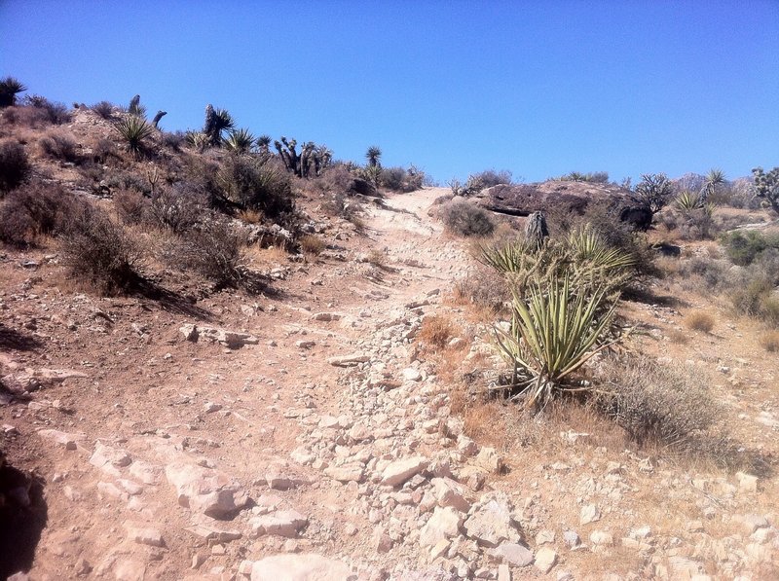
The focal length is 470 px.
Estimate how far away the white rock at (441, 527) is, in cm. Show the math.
Endpoints: (422, 528), (461, 528)
True span ≈ 23.4 cm
Apparent span = 461 - 422 = 39 px
Distance = focal length × true span / apparent span = 470 × 23.4 / 39 = 282.0 cm
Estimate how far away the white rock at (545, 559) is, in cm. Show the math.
Endpoints: (553, 549), (536, 569)
True span ≈ 14.6 cm
Apparent span = √((553 - 536)² + (569 - 549)²) = 26 px
Distance = focal length × true span / apparent span = 470 × 14.6 / 26 = 263.9 cm
